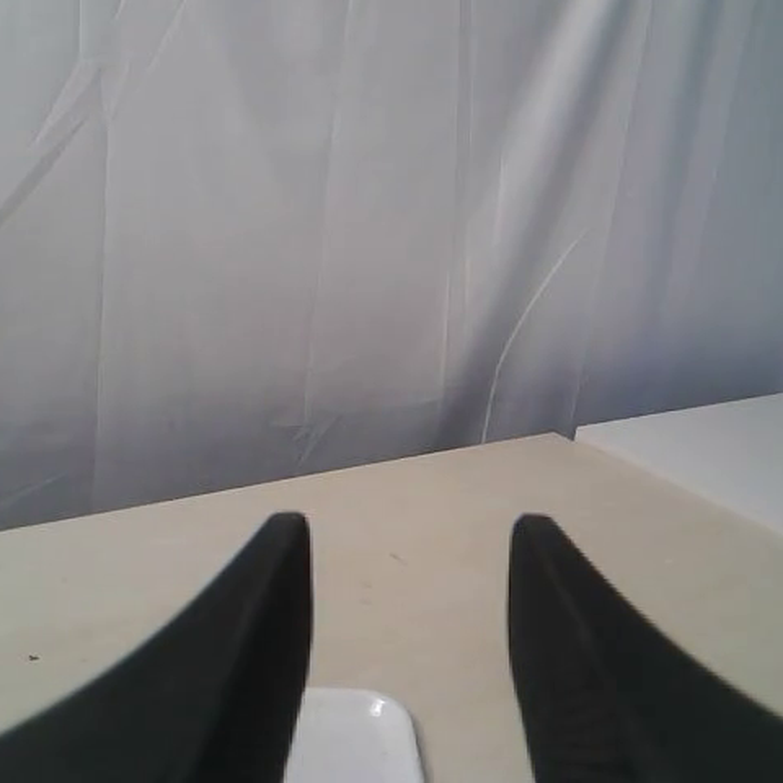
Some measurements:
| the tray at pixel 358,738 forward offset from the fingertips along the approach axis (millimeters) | 231 |
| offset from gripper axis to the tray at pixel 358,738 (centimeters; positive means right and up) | -2.7, -27.0 |
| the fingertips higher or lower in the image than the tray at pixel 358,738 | higher |
